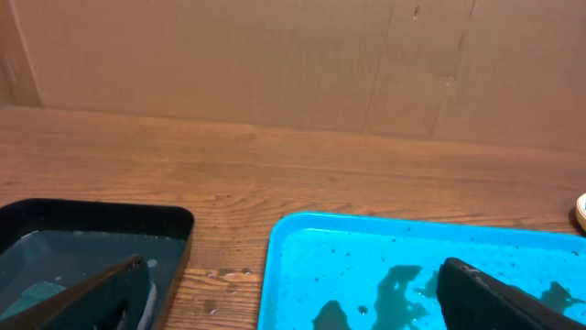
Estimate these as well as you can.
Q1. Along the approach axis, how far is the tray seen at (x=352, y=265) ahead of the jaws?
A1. 6.4 in from the fingertips.

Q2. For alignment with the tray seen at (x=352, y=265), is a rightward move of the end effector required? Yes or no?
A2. yes

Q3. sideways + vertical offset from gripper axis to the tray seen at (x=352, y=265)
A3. It's 2.4 in to the right and 6.2 in down in the gripper's frame.

